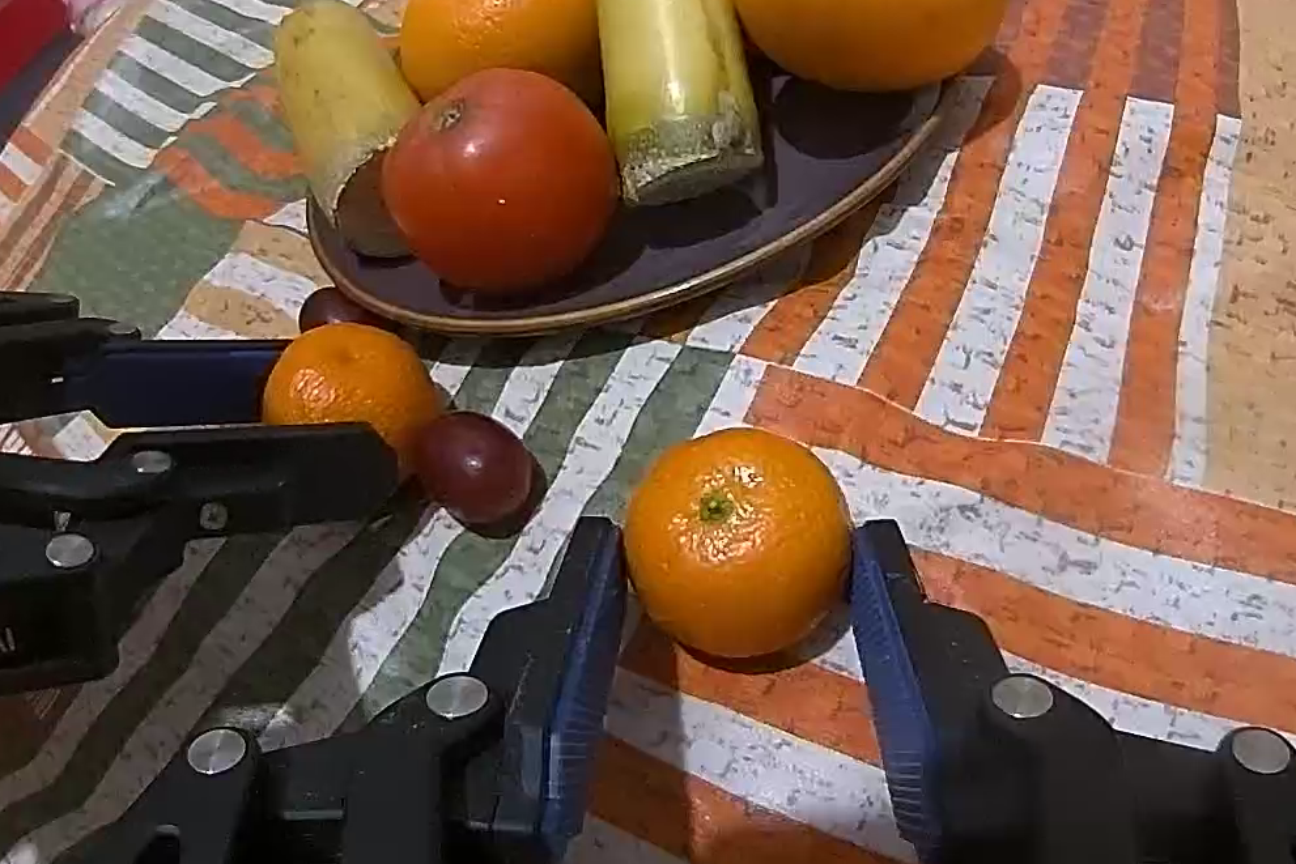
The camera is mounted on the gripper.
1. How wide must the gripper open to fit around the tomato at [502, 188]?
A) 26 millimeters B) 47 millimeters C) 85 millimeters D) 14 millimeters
B
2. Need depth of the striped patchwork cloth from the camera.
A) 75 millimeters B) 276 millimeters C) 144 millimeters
C
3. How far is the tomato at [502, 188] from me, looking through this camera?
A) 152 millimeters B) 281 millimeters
A
